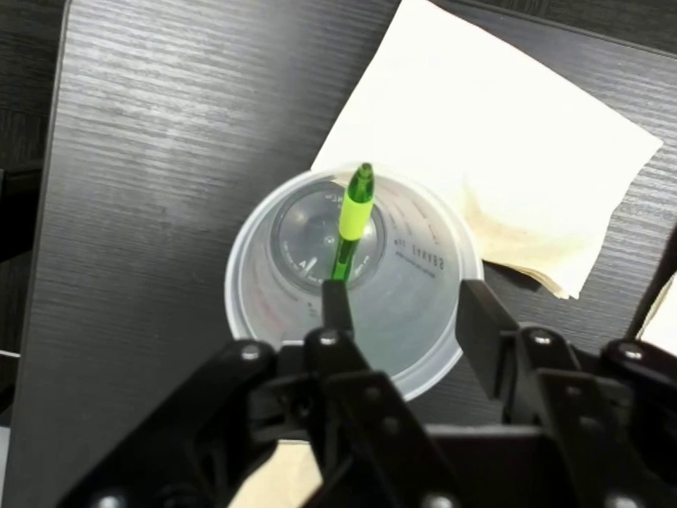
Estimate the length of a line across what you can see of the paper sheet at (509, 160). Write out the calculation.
Real size ≈ 15.9 cm
Edges: (361, 79), (609, 215)
Size in pixels = sqrt((609 - 361)^2 + (215 - 79)^2) = 283 px
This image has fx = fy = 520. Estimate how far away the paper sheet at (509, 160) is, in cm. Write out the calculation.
Depth = focal length * real size / size in pixels = 520 * 15.9 / 283 = 29.2 cm
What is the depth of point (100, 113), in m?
0.272
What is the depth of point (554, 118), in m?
0.280
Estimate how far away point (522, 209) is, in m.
0.290
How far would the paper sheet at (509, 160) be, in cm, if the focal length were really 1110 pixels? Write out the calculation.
Depth = focal length * real size / size in pixels = 1110 * 15.9 / 283 = 62.4 cm
